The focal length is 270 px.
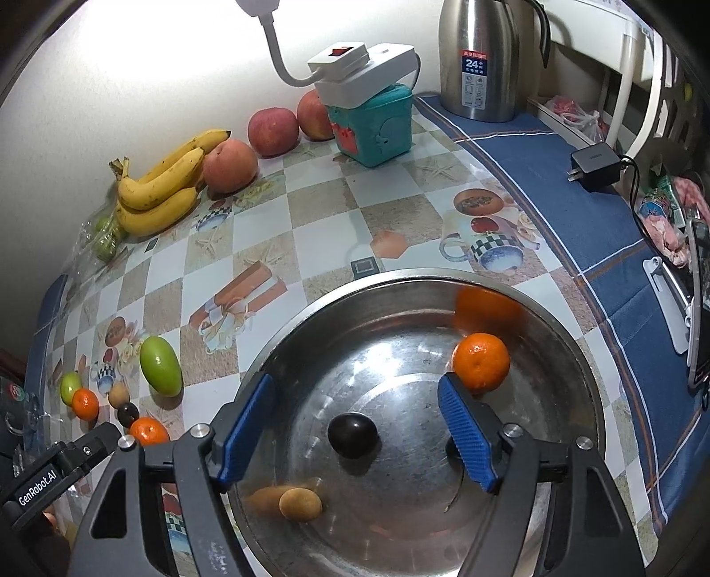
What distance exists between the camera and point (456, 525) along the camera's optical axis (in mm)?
122

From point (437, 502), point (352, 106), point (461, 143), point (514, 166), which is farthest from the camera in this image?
point (461, 143)

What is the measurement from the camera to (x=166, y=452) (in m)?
0.061

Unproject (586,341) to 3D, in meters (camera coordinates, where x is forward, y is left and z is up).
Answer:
(0.154, -0.183, -0.029)

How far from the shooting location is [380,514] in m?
0.135

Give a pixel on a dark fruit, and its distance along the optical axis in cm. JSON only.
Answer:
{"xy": [353, 434], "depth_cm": 14.3}

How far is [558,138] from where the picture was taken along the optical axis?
0.914ft

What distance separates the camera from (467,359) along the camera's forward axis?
0.475 feet

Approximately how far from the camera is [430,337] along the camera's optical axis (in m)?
0.182

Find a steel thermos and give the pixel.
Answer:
(477, 58)

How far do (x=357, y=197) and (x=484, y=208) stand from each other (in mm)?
125

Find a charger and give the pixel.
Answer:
(595,167)

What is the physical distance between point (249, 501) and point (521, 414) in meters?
0.184

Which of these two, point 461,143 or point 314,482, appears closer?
point 314,482

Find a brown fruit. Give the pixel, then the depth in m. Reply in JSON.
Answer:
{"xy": [301, 504], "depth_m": 0.129}

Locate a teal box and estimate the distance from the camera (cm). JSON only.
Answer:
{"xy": [371, 124], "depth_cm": 23.0}

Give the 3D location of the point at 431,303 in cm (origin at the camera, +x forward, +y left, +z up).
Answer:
(17.7, -5.2, 0.1)

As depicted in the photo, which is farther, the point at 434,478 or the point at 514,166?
the point at 514,166

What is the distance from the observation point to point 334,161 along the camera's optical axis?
0.299m

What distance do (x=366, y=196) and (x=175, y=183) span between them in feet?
0.839

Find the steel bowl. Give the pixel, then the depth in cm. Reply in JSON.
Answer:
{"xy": [422, 274], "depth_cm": 17.0}

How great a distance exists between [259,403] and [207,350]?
14.9 centimetres

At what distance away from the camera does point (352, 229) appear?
23.9cm
